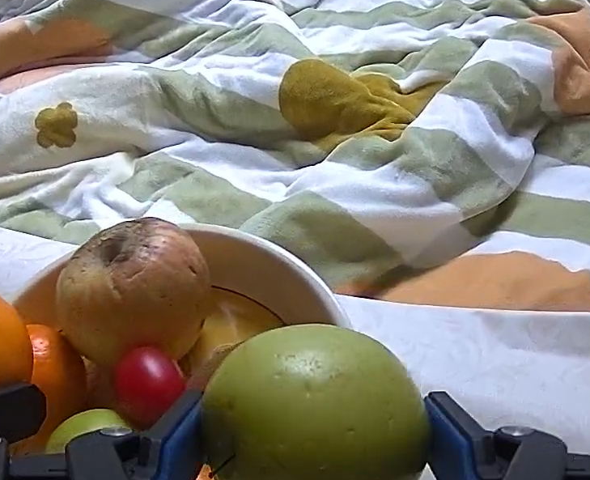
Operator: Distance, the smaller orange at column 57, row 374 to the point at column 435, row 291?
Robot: 32.1 cm
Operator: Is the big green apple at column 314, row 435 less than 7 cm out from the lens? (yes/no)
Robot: no
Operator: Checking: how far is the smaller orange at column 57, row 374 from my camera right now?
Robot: 24.4 cm
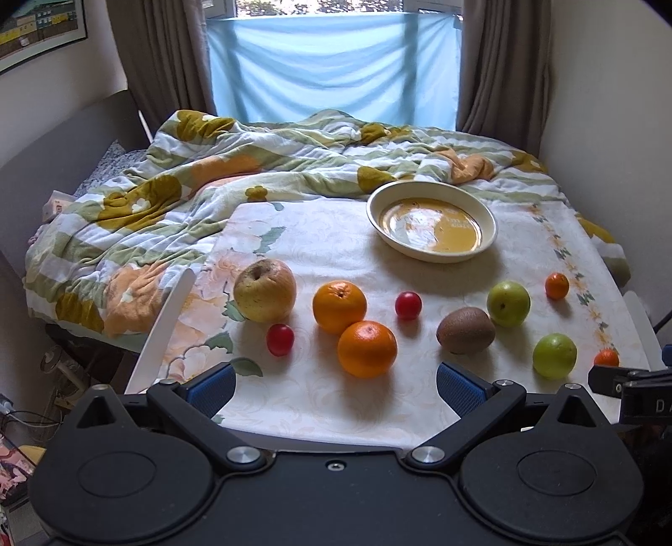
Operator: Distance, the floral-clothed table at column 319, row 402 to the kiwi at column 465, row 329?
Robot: 16.2 cm
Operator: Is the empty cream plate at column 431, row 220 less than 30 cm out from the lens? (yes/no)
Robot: no
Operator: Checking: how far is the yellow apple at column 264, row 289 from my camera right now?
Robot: 31.5 cm
